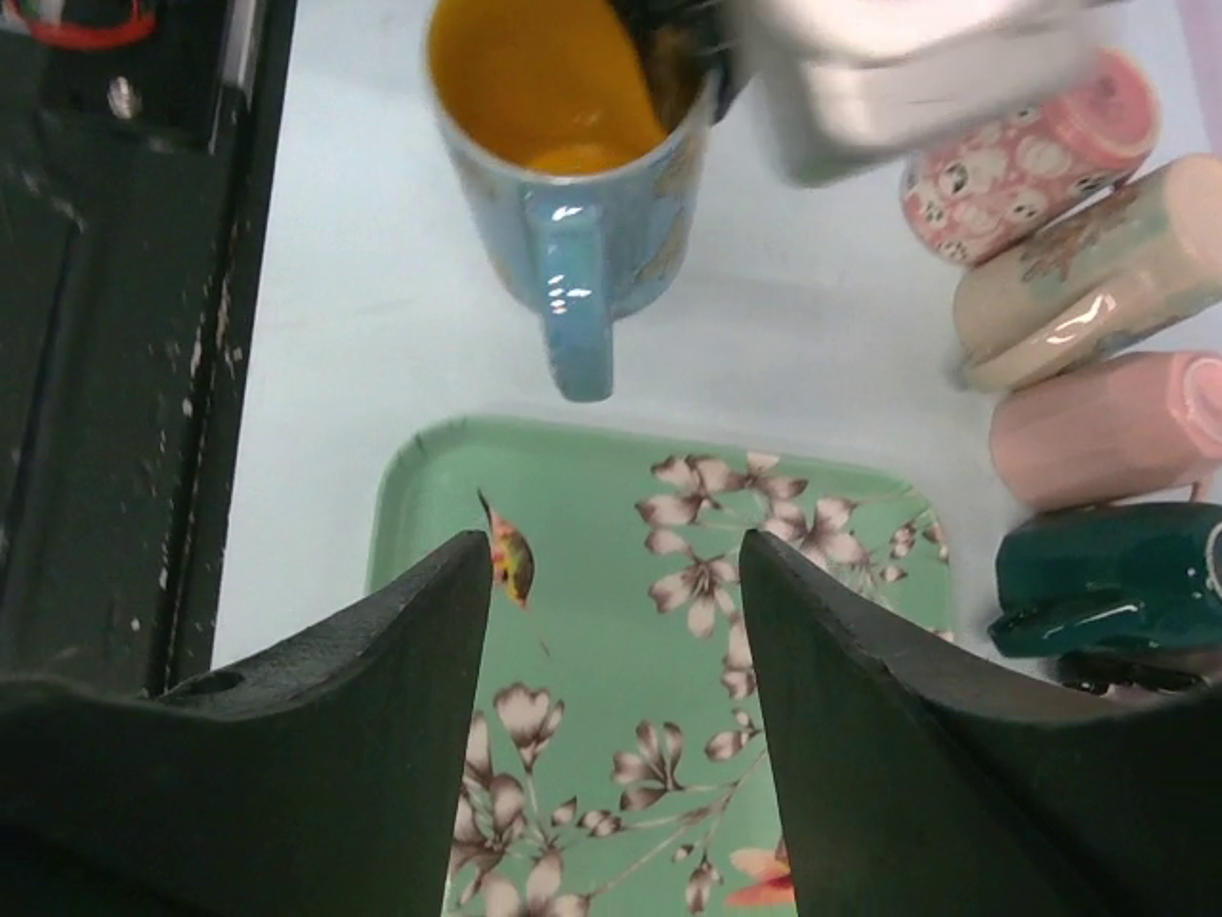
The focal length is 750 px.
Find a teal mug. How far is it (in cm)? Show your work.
Location: (1104, 577)
Edges: (1102, 507), (1108, 650)
Span in the image = sqrt((1108 - 1102)**2 + (650 - 507)**2) = 143 px
Physical span ~ 7.6 cm
Depth = focal length * physical span / span in the image = 750 * 7.6 / 143 = 39.9 cm
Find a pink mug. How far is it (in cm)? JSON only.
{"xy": [999, 182], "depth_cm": 43.1}
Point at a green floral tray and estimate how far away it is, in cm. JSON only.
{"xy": [617, 782], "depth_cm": 34.8}
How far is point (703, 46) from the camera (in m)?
0.19
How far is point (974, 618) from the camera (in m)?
0.43
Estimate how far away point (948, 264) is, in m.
0.50
